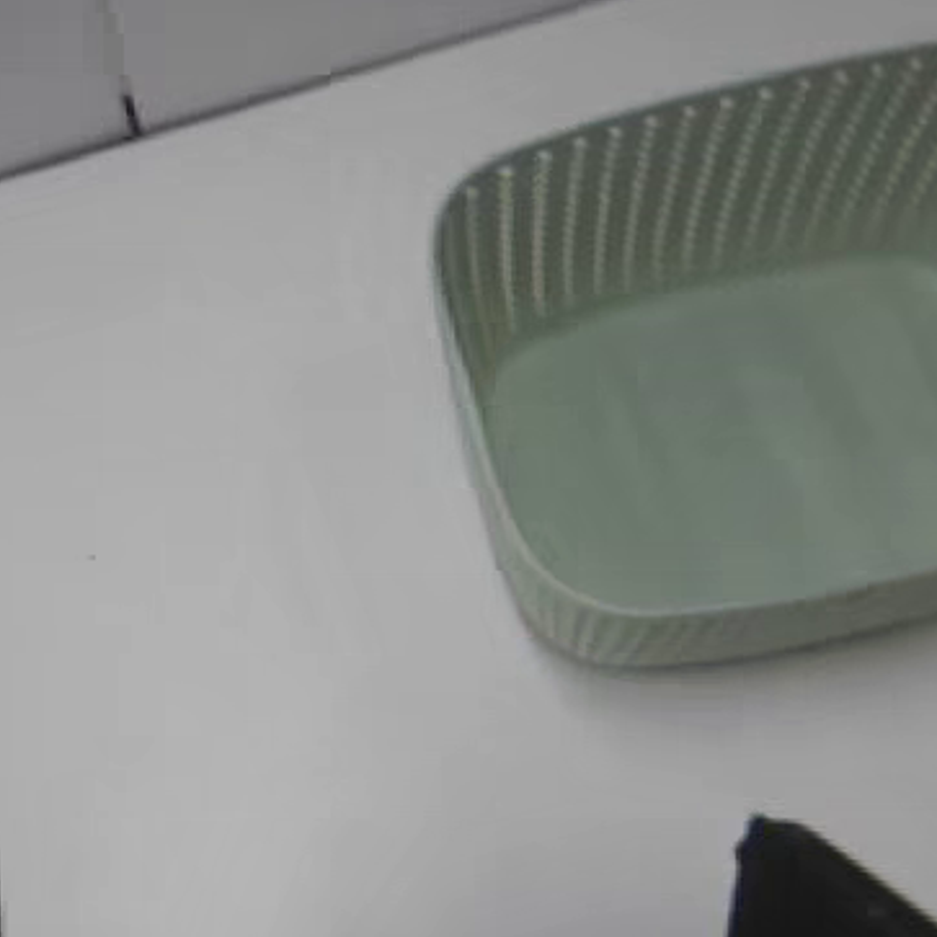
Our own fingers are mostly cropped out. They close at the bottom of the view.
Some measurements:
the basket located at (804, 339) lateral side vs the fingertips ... right
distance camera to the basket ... 0.440 meters
